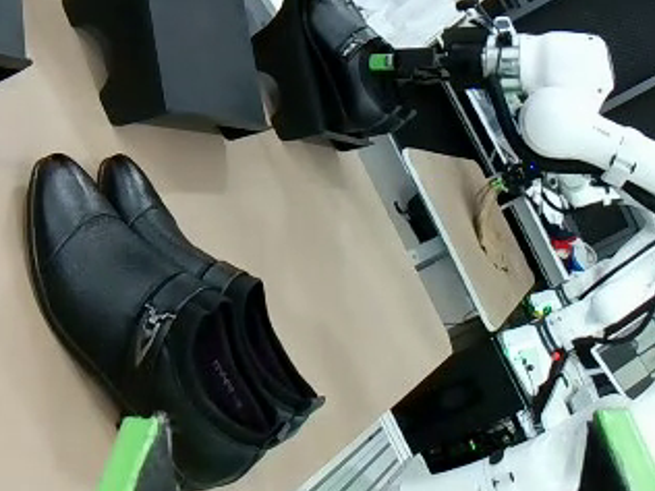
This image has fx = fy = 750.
Of the point at column 363, row 61 and the point at column 264, row 394, nearest the camera position is the point at column 264, row 394.
The distance from the camera to the point at column 382, row 110 is 107 centimetres.
Of the point at column 274, row 77 and the point at column 115, row 195, the shallower in depth is the point at column 115, row 195.
The point at column 115, row 195 and the point at column 314, row 102 are 49 centimetres apart.
